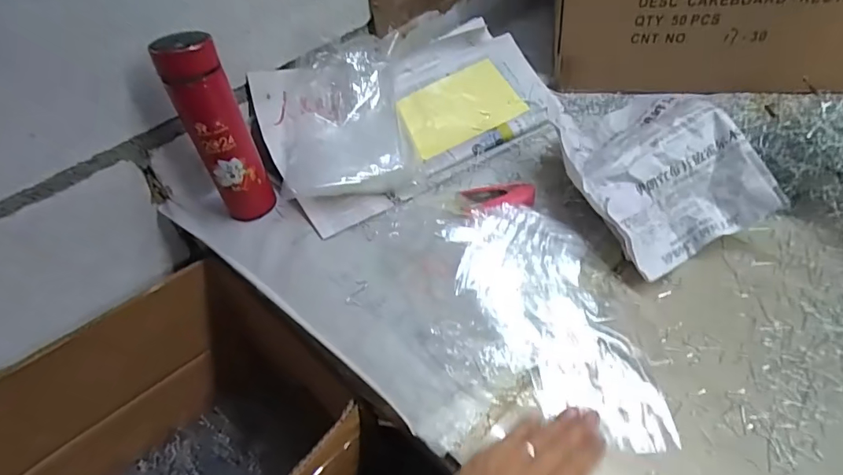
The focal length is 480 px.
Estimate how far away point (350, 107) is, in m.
0.614
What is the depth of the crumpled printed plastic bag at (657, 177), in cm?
57.1
